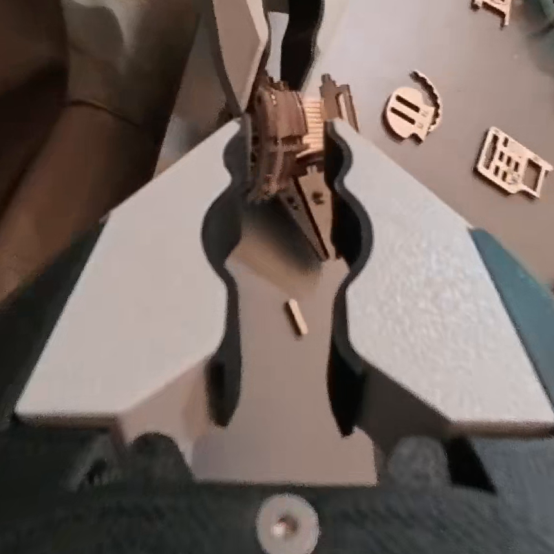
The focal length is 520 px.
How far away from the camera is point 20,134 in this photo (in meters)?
0.198

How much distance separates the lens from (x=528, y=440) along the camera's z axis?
0.066 m

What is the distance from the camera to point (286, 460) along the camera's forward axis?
184mm

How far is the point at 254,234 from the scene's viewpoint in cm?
19.4

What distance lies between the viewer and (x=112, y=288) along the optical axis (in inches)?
3.28
